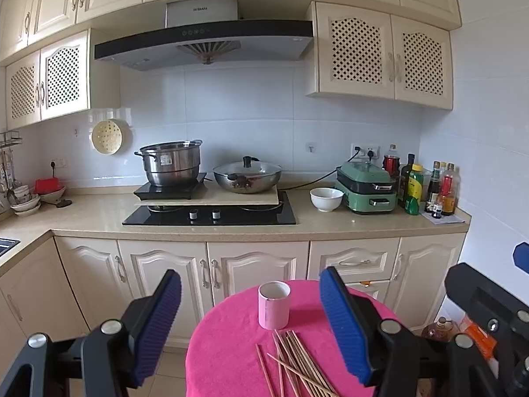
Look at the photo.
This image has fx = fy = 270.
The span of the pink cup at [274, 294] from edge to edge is 7.6 centimetres.
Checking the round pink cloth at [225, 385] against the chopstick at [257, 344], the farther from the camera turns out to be the chopstick.
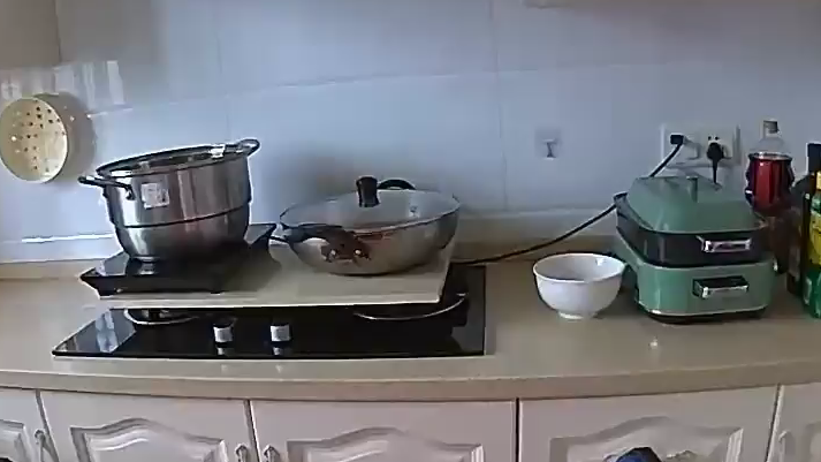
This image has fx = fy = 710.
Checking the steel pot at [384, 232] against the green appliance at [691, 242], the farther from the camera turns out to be the steel pot.
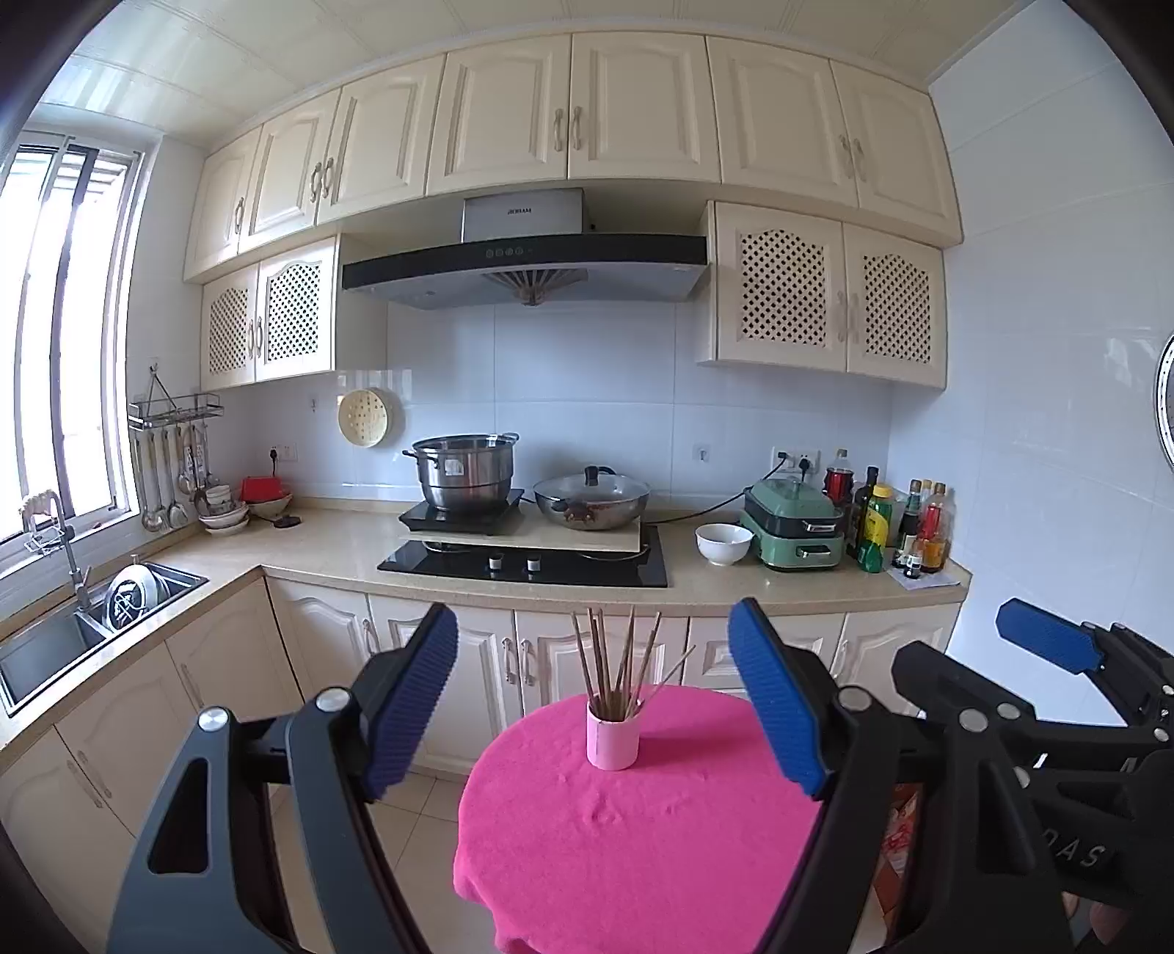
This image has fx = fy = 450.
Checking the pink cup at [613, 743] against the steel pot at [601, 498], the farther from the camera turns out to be the steel pot.
